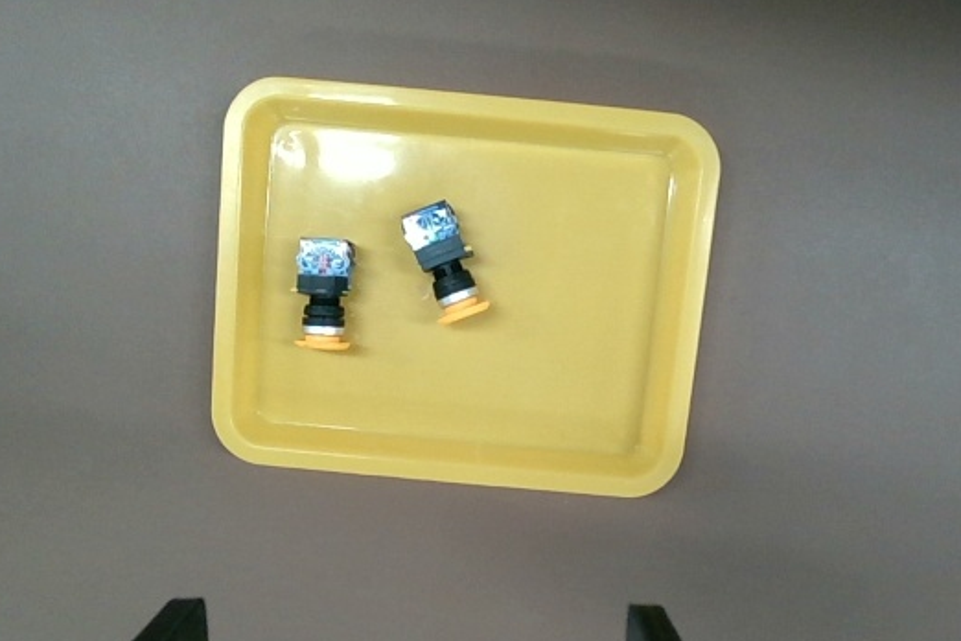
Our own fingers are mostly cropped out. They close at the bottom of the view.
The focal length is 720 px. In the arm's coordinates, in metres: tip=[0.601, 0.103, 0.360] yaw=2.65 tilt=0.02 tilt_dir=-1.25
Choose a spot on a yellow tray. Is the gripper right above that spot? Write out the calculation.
Yellow tray: pixel (558, 389)
Spot straight below the gripper: (459, 391)
Gap right in the picture ≈ 0.073 m
Gap up in the picture ≈ 0.001 m
Picture right, in the arm's axes = (cos(yaw), sin(yaw)) = (cos(2.65), sin(2.65)) = (-0.882, 0.472)
Picture up, in the arm's axes = (-sin(yaw), cos(yaw)) = (-0.472, -0.882)
Move = gap right · picture right + gap up · picture up = 0.073 · (-0.882, 0.472) + 0.001 · (-0.472, -0.882) = (-0.065, 0.034) m
Target = tip + move = (0.601, 0.103) + (-0.065, 0.034) = (0.536, 0.137) m
Distance to move = √((-0.065)² + 0.034²) = 0.073 m
Lined up (within 0.02 m)? 0.073 ≥ 0.02, so no
